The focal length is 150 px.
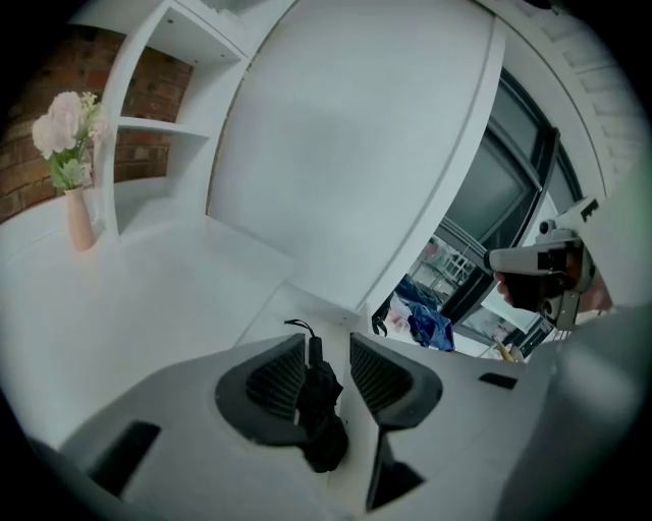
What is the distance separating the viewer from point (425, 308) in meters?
1.11

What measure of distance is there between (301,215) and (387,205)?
0.40 metres

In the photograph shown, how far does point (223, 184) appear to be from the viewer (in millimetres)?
690

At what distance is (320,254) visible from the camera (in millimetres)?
780

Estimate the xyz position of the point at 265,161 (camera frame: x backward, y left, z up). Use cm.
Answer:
(-62.0, 28.8, 46.2)

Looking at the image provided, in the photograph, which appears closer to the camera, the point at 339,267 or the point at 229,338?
the point at 229,338

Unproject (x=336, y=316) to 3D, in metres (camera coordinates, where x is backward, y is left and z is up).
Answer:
(-0.449, -0.030, -0.174)

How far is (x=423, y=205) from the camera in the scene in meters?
0.60

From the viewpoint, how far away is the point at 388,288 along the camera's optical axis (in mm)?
782

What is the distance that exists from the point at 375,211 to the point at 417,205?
193 mm

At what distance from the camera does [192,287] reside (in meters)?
0.23

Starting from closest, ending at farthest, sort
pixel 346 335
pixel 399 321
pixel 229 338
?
1. pixel 229 338
2. pixel 346 335
3. pixel 399 321

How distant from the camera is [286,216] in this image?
720 mm

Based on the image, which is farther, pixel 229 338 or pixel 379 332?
pixel 379 332

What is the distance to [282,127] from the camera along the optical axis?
545mm

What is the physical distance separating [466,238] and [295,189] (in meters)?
1.11

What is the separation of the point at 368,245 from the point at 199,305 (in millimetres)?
673

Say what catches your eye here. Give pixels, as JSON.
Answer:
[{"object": "dark-framed window", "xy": [498, 204]}, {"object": "vase", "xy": [75, 218]}, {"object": "umbrella", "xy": [321, 417]}]
